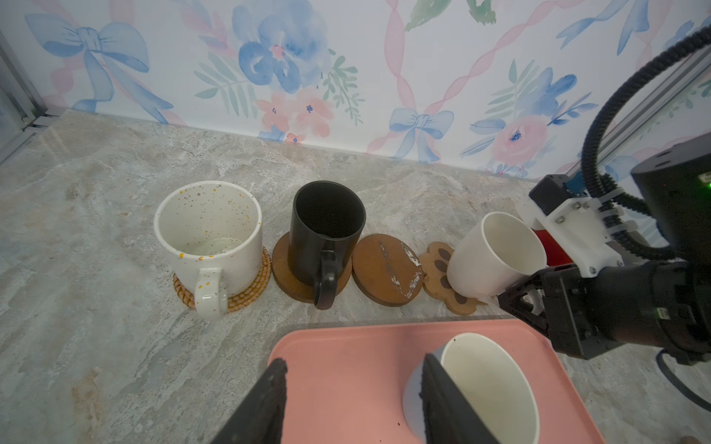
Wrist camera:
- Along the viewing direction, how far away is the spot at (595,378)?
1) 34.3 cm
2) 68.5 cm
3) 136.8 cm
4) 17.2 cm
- 1
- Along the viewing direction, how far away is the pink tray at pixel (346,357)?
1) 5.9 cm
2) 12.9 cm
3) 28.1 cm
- 3
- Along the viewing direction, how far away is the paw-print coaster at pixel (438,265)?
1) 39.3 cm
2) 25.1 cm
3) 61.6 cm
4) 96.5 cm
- 1
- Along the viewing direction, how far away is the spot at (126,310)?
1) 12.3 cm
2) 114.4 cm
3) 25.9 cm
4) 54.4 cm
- 3
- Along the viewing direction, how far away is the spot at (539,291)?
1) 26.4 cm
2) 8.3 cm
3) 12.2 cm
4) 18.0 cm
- 1
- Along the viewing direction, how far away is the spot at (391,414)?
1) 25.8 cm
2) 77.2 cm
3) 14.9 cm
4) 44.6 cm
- 1
